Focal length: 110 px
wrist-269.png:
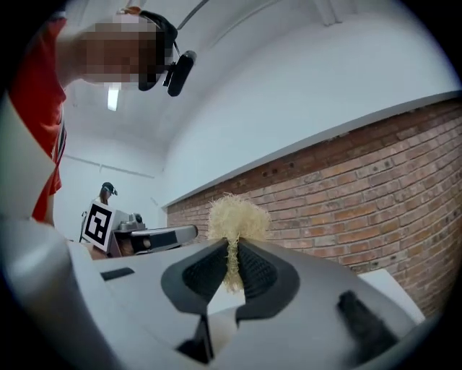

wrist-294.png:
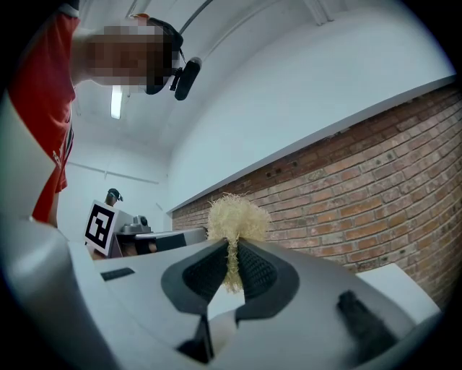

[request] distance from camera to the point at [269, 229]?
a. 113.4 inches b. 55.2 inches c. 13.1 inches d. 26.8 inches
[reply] d
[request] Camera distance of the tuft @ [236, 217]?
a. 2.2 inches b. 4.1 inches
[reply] b
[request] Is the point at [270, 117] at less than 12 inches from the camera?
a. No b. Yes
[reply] a
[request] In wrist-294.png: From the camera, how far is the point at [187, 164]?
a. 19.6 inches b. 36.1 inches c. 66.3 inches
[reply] c
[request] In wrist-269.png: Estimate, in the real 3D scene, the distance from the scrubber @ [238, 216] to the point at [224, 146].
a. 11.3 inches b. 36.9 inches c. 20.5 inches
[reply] b
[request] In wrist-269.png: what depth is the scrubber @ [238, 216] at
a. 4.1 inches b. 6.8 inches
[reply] a
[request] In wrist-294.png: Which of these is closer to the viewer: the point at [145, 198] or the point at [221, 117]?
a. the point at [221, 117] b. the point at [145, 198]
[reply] a
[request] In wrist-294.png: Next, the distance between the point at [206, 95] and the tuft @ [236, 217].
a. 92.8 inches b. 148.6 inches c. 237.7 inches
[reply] a
